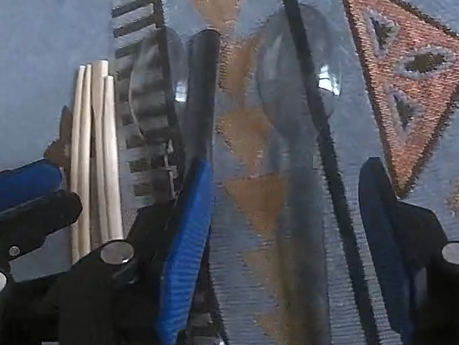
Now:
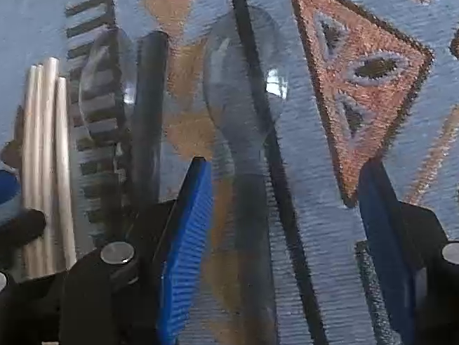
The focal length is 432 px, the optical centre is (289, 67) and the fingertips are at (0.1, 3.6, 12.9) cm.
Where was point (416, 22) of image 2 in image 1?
out of view
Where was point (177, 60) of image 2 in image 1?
[228, 57]
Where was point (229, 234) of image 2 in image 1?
[284, 226]
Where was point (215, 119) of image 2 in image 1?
[269, 115]
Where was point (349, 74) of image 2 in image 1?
[400, 69]
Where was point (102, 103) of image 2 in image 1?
[152, 101]
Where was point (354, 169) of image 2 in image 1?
[406, 161]
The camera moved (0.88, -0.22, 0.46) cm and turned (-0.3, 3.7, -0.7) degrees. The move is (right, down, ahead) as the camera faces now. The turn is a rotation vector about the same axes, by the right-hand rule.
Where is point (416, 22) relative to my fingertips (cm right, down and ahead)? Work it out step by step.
Match in image 1: out of view, so can't triangulate
Estimated depth ≈ 14.6 cm
Right of the camera ≈ 4.5 cm
Down from the camera ≈ -1.6 cm
Offset = (right, down, depth) - fingertips = (4.5, -1.6, 14.6) - (0.1, 3.6, 12.9) = (4.4, -5.2, 1.7) cm
If I closed now, would that point be between the fingertips? no
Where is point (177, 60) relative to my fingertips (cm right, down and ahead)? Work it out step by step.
Match in image 1: (228, 57)
Lens distortion: too large to triangulate
Estimated depth ≈ 16.8 cm
Right of the camera = (x - centre x) · depth / focal length = (177 - 289) · 16.8 / 432 = -4.4 cm
Down from the camera = (y - centre y) · depth / focal length = (60 - 67) · 16.8 / 432 = -0.3 cm
Offset = (right, down, depth) - fingertips = (-4.4, -0.3, 16.8) - (0.1, 3.6, 12.9) = (-4.5, -3.9, 3.9) cm
If I closed now, would that point be between the fingertips? no
